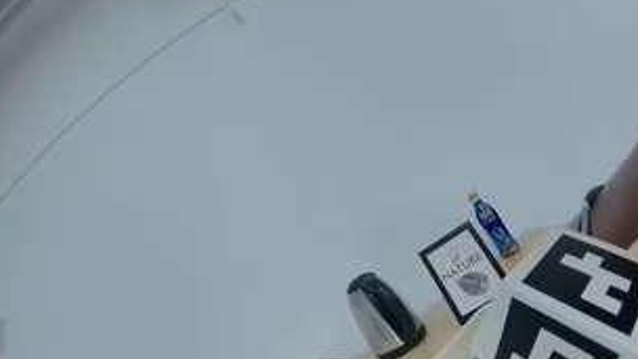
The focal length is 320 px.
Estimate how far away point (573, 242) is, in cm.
14.6
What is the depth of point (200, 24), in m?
1.10
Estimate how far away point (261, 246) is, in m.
0.99
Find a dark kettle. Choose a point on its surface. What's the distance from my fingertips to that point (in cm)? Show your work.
Where the fingertips would meet: at (337, 355), depth ≈ 11.0 cm
Dark kettle: at (380, 318), depth ≈ 74.1 cm
Forward = object depth - fingertip depth = 74.1 - 11.0 = 63.1 cm
Right of the fingertips ≈ 15.2 cm
Down from the fingertips ≈ 21.2 cm
Total distance = √(forward² + right² + down²) = √(63.1² + 15.2² + 21.2²) = 68.3 cm
